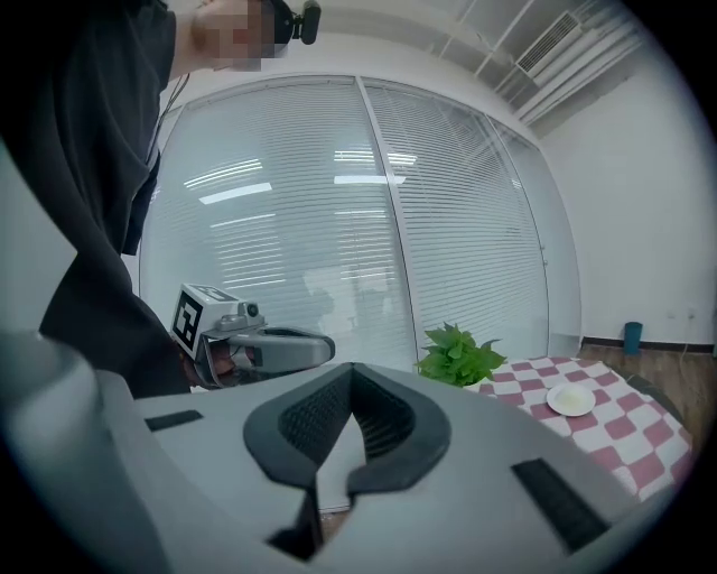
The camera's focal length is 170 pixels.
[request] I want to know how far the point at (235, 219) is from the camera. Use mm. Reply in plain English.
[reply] Looking through the camera, the point at (235, 219) is about 520 mm away.
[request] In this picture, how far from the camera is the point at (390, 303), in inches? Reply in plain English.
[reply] Seen from the camera, the point at (390, 303) lies at a depth of 23.1 in.
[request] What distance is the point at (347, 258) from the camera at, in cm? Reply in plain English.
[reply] The depth of the point at (347, 258) is 57.5 cm.
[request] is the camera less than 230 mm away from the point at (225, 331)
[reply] yes
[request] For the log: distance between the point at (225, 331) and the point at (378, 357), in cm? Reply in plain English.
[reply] The point at (225, 331) and the point at (378, 357) are 52.2 cm apart.
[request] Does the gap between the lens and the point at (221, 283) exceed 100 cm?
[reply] no
